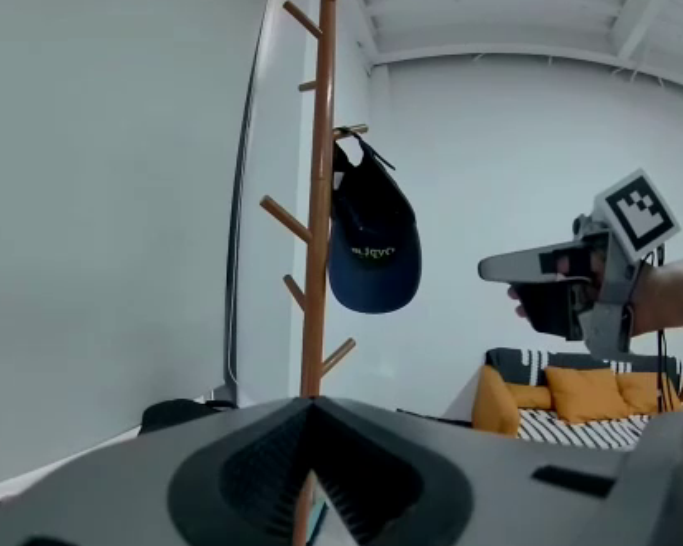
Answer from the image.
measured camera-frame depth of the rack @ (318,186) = 14 inches
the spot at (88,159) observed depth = 14 inches
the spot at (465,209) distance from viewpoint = 59 inches
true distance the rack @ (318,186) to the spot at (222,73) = 29 inches
